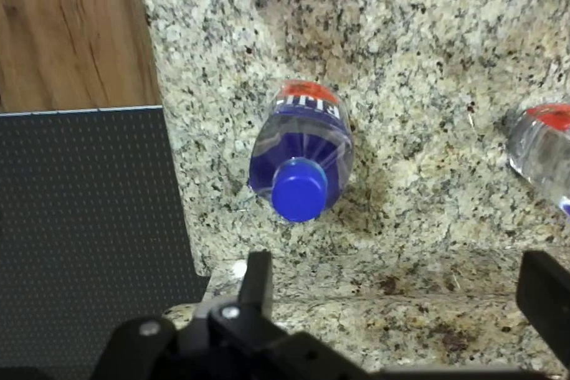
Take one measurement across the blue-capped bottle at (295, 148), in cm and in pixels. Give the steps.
Physical size: about 6.1 cm
Endpoints: (259, 132), (349, 173)
Size in pixels = sqrt((349 - 259)^2 + (173 - 132)^2) = 99 px
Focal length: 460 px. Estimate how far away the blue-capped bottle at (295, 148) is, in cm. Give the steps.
Depth = focal length * physical size / size in pixels = 460 * 6.1 / 99 = 28.3 cm
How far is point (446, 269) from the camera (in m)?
0.44
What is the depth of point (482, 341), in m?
0.37
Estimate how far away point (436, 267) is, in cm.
44.0
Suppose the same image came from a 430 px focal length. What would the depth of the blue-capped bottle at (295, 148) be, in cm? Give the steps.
Depth = focal length * physical size / size in pixels = 430 * 6.1 / 99 = 26.5 cm
